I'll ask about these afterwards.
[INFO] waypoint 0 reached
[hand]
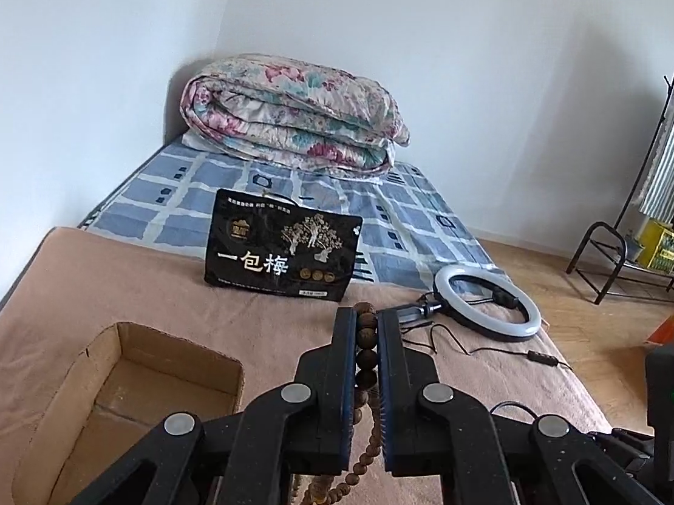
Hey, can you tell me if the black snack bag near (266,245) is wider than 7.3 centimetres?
Yes.
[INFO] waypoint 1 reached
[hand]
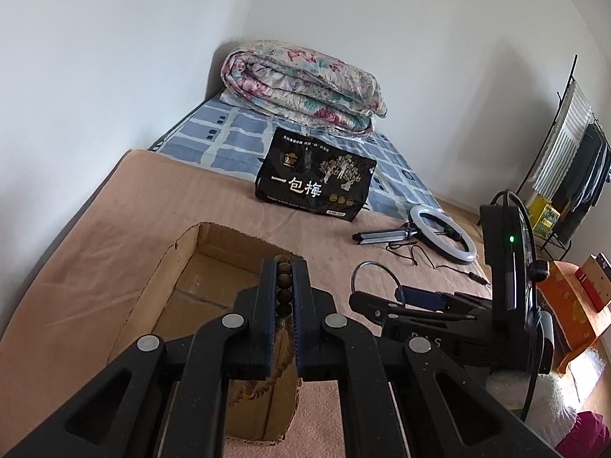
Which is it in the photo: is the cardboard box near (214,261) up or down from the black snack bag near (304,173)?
Down.
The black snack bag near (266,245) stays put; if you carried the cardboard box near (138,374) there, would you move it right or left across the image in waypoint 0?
Right.
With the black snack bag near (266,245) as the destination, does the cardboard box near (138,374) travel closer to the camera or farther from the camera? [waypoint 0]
Farther.
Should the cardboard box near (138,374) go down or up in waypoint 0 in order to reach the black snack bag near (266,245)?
Up.
